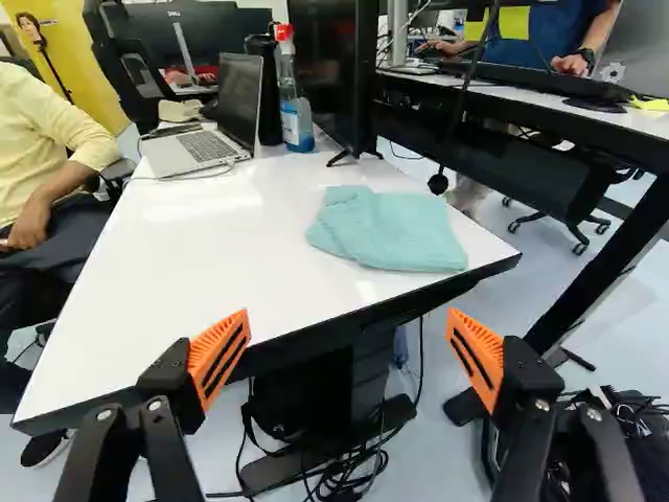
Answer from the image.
The surface at (498, 447) is more remote from the camera than the surface at (545, 154) by 33.4 centimeters.
Comparing the surface at (429, 341) with the surface at (461, 253), the object at greater depth is the surface at (429, 341).
The surface at (413, 360) lies at a distance from the surface at (226, 64) of about 122.2 centimeters.
In the real scene, the surface at (545, 154) and the surface at (85, 413) are separated by 67.0 centimeters, point to point.
From where the picture was taken, the surface at (226, 64) is about 74.2 centimeters away.
